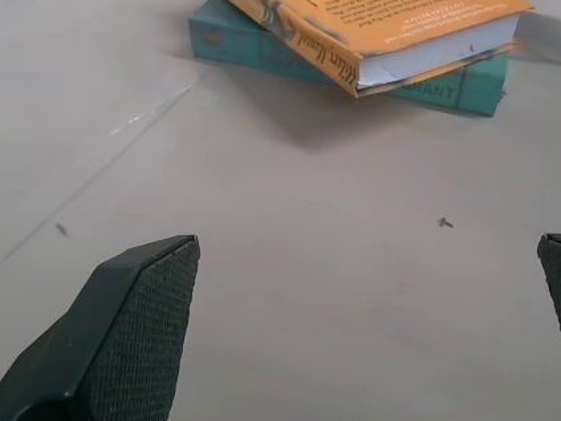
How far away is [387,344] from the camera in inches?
8.92

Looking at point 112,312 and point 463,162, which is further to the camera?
point 463,162

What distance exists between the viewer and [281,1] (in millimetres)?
360

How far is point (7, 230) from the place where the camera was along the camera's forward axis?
0.282 meters

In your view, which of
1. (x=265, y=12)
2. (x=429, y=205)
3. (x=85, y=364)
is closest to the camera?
(x=85, y=364)

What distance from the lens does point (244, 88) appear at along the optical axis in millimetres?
382

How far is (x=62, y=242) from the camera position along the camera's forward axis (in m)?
0.276

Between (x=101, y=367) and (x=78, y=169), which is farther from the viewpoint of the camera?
(x=78, y=169)

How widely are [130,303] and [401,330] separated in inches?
7.10

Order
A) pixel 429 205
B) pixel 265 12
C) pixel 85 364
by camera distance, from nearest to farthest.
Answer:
pixel 85 364 < pixel 429 205 < pixel 265 12

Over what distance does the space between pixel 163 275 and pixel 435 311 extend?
18.1cm

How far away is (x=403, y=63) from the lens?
1.060 feet

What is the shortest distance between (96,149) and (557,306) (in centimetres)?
29.5

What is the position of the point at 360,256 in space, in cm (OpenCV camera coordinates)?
(4.1, 2.4, 26.4)

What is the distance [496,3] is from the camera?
13.94 inches

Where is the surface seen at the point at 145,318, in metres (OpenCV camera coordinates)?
(-0.020, 0.016, 0.077)

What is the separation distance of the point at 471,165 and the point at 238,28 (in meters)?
0.200

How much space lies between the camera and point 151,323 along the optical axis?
0.080 meters

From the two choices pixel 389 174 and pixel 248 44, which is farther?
pixel 248 44

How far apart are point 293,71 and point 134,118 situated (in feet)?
0.399

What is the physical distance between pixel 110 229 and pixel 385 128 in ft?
0.606

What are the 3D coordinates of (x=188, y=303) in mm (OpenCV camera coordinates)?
(-17, 17, 99)

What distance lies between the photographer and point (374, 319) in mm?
236
